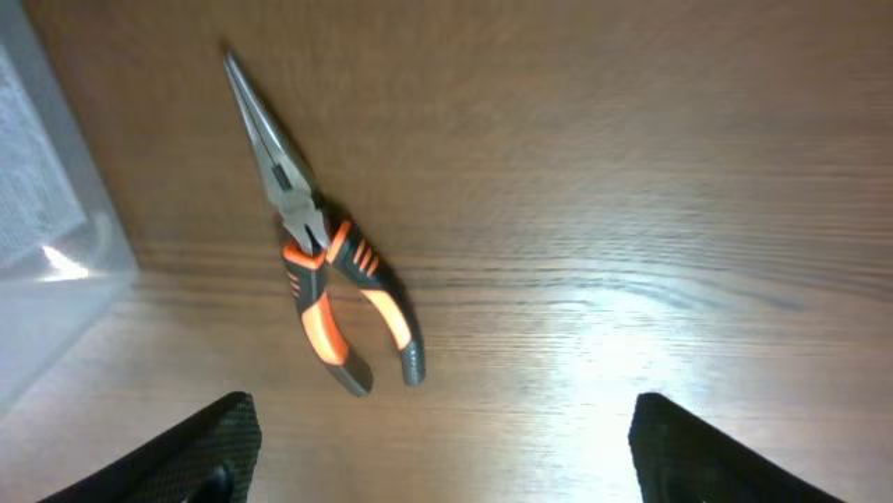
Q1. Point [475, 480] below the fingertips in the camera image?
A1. Yes

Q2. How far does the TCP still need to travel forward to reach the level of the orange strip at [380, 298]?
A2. 4.2 in

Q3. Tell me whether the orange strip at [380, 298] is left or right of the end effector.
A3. Left

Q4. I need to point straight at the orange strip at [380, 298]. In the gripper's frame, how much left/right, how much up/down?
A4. Left 1.1 in, down 1.3 in

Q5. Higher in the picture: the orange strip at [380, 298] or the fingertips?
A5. The orange strip at [380, 298]

